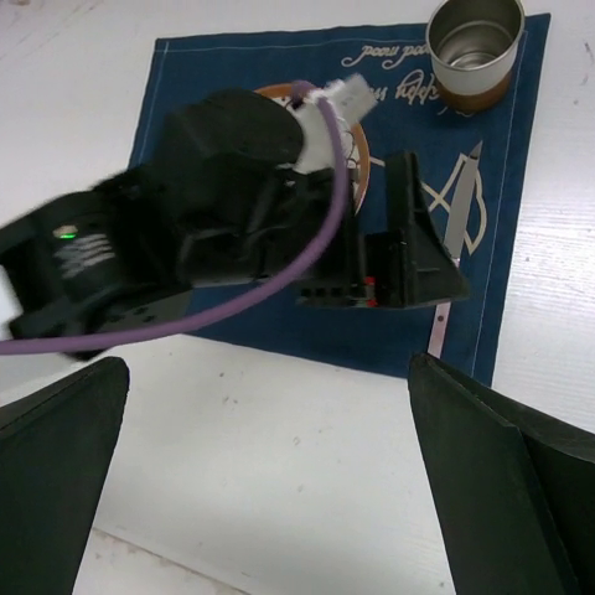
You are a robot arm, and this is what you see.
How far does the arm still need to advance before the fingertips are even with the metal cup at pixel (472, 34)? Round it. 40 centimetres.
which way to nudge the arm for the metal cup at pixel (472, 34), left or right Right.
